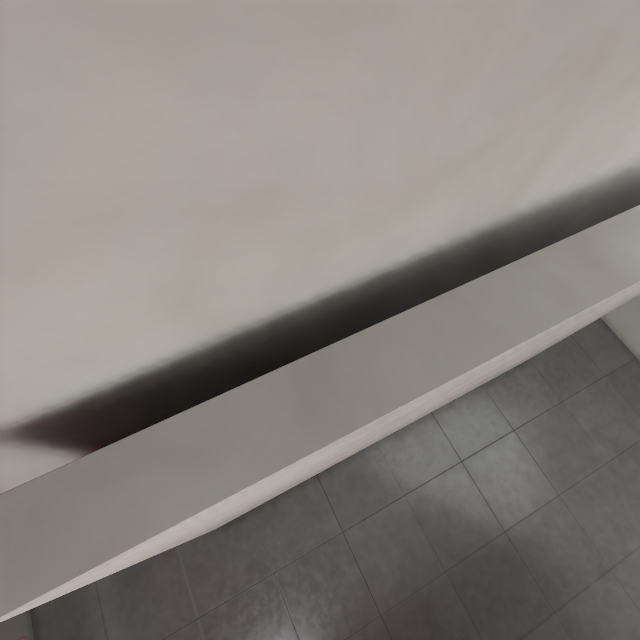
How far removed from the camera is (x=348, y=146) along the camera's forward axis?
0.445 meters

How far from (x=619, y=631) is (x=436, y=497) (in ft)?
3.417

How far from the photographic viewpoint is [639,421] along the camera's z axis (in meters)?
2.278

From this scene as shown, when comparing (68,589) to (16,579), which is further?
(68,589)

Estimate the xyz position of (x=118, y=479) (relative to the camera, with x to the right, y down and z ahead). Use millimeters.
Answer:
(-315, 250, 563)

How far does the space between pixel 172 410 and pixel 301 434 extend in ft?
1.589

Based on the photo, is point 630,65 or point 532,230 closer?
point 630,65

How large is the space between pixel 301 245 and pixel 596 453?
2.517 m

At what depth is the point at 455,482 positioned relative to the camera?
2070 mm

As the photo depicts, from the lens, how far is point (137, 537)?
531mm

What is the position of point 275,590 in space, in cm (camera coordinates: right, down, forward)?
(-22.4, 136.2, 181.1)

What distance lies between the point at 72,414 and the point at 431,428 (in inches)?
76.90

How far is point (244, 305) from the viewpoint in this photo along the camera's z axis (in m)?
0.654

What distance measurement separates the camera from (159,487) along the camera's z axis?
0.561 m

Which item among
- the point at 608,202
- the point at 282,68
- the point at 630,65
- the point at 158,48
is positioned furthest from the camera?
the point at 608,202

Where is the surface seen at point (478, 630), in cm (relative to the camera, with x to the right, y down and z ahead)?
(78.5, 153.8, 178.1)

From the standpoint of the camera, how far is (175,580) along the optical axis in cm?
180.9

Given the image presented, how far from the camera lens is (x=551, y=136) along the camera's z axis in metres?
0.652

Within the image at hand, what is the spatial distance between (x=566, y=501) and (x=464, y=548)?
673mm

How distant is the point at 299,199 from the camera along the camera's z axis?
48.5cm

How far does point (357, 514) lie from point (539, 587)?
99.6 cm

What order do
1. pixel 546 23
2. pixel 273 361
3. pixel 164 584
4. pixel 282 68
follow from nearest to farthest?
pixel 282 68 → pixel 546 23 → pixel 273 361 → pixel 164 584
